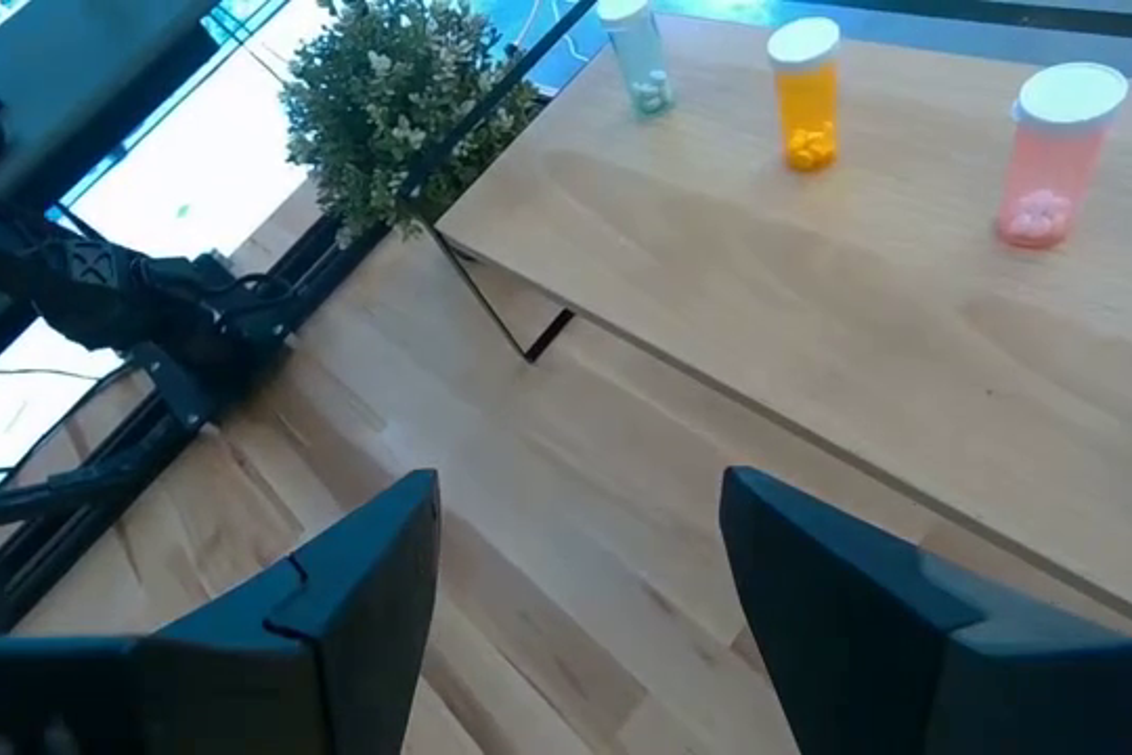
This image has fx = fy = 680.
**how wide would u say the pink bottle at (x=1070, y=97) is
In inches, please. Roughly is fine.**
1in

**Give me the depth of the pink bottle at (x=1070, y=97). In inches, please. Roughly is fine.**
8in

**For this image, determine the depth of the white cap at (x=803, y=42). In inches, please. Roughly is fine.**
10in

